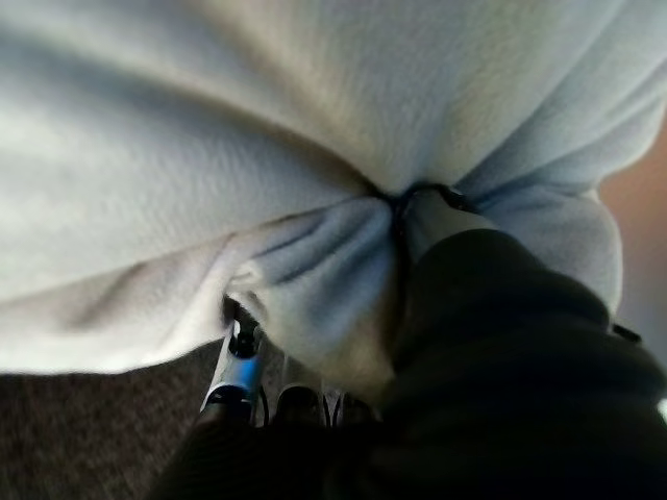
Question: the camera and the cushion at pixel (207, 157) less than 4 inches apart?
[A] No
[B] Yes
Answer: B

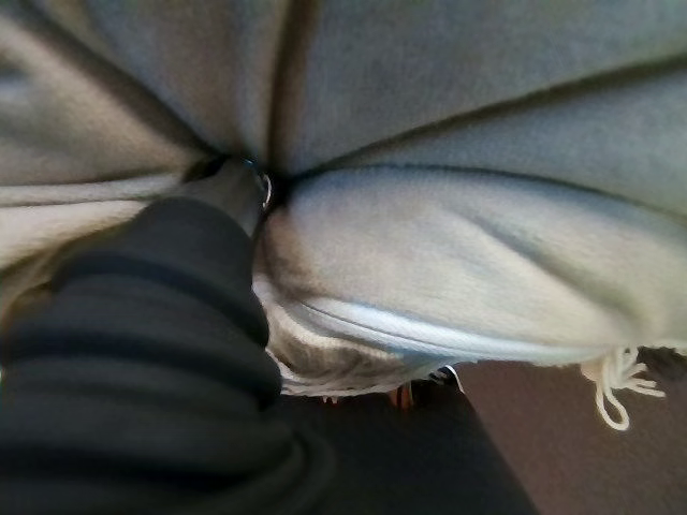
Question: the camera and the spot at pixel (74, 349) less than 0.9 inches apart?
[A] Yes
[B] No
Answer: B

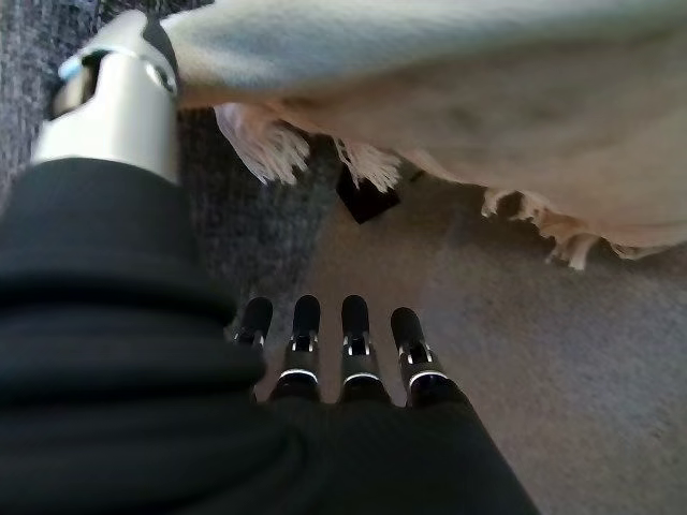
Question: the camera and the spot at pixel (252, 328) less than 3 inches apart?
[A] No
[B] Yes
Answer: A

